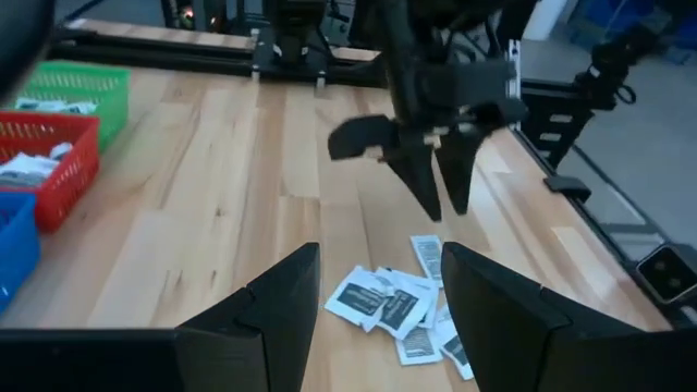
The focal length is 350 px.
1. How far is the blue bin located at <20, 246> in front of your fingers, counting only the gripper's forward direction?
5.1 in.
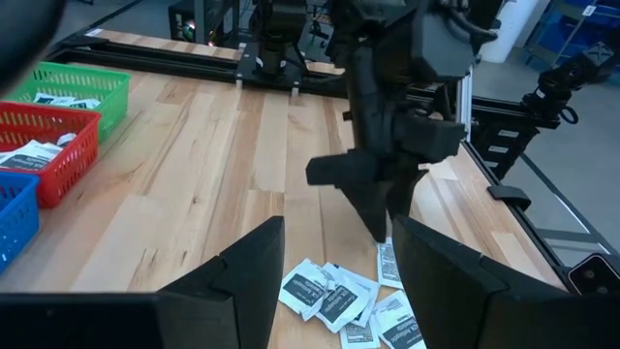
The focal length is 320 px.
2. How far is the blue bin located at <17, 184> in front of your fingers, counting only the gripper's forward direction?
6.1 in.
